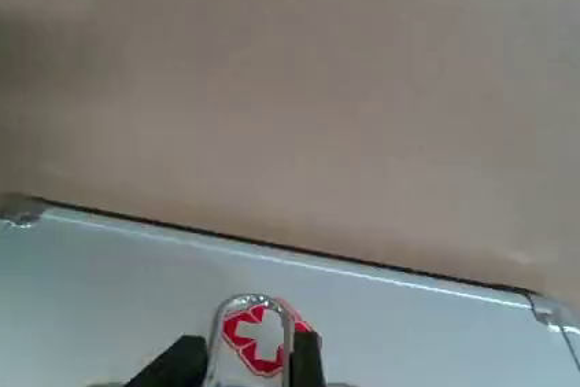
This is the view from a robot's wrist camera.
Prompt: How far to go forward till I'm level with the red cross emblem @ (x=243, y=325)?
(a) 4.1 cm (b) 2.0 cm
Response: (b) 2.0 cm

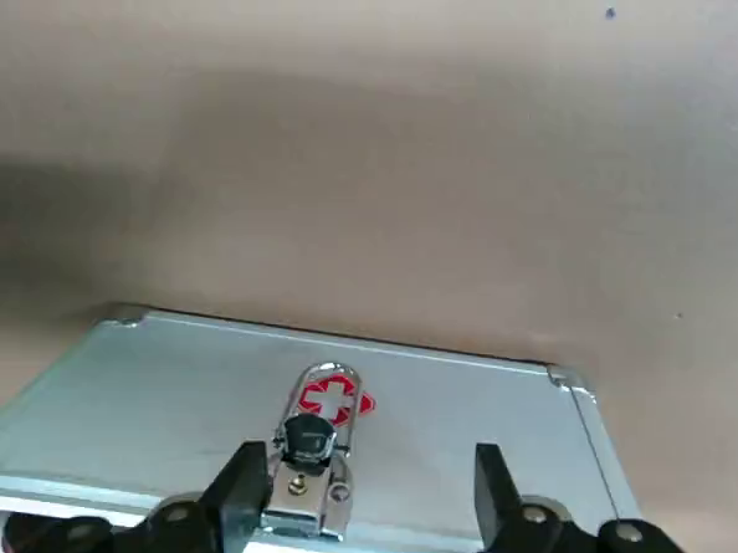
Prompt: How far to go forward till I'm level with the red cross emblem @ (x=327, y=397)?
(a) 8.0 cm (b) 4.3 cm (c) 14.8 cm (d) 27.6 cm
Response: (b) 4.3 cm

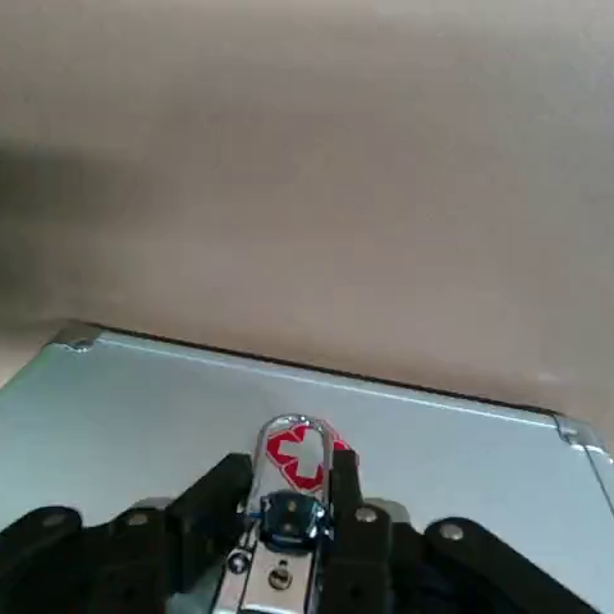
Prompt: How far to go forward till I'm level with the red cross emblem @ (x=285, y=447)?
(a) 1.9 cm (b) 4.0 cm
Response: (a) 1.9 cm

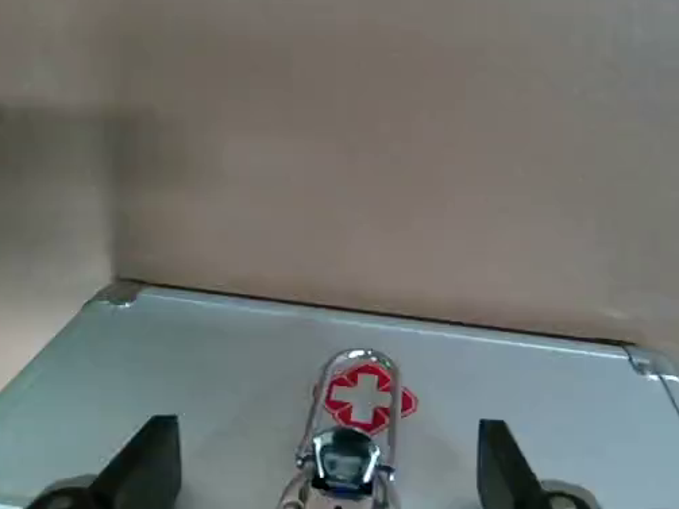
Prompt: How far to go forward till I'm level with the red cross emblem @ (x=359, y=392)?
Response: 1.9 cm.

